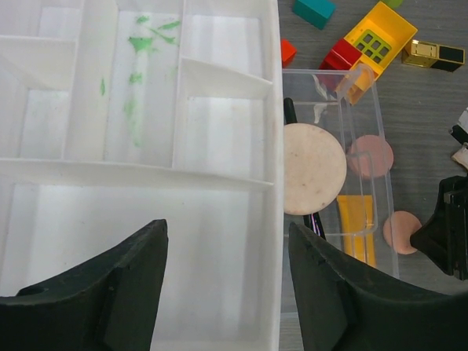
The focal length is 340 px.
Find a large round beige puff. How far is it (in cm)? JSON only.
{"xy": [314, 157], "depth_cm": 32.2}
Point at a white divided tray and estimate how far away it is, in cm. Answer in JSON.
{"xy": [99, 124], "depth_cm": 19.8}
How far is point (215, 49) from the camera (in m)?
0.224
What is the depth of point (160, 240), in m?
0.136
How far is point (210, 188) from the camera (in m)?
0.204
